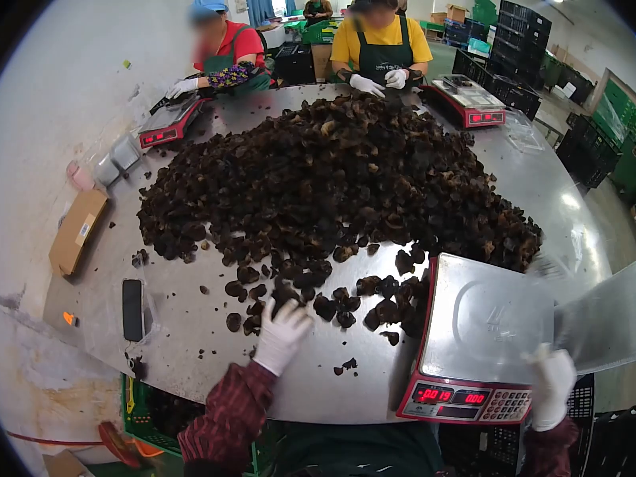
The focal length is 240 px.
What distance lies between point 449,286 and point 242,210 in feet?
1.669

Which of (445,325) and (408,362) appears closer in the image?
(445,325)

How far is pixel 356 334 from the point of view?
0.456 meters

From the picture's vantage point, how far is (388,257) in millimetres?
538

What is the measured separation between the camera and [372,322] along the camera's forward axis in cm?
45.8

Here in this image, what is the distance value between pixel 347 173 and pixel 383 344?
38.8 centimetres

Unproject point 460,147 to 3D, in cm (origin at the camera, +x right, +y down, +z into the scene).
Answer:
(47.0, -31.1, 67.3)

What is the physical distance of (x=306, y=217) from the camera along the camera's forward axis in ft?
1.852

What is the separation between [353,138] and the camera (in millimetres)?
501

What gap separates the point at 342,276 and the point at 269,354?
0.752 feet

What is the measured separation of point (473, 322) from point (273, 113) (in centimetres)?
107.3

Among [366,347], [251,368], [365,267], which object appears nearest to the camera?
[251,368]

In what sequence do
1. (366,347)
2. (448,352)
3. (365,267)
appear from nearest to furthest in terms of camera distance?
(448,352) → (366,347) → (365,267)

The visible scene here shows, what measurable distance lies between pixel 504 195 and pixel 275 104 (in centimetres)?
102.4

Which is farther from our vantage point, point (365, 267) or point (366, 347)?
point (365, 267)

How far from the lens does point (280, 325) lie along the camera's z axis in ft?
1.404

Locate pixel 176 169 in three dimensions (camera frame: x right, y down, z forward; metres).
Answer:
(-0.471, -0.233, 0.692)

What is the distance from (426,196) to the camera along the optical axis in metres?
0.519

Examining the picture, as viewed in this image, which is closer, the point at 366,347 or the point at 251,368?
the point at 251,368

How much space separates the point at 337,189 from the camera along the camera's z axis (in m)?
0.586

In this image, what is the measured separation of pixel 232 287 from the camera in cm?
52.6

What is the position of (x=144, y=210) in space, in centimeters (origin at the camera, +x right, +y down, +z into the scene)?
(-63.4, -11.1, 72.2)

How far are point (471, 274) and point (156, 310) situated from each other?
0.731 m
